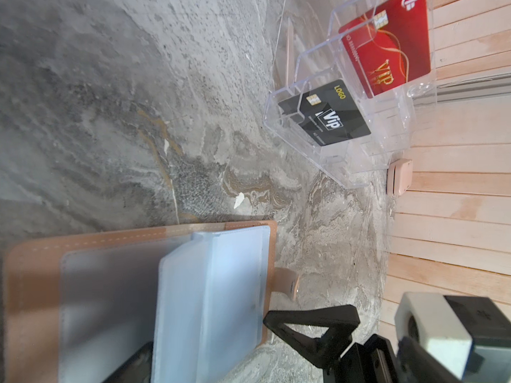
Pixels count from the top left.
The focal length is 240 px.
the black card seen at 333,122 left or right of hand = right
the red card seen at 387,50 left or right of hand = right
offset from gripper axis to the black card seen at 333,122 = right 48 millimetres and up 60 millimetres
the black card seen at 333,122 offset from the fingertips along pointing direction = 163 millimetres
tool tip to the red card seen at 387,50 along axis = 155 millimetres
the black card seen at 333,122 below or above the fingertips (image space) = above
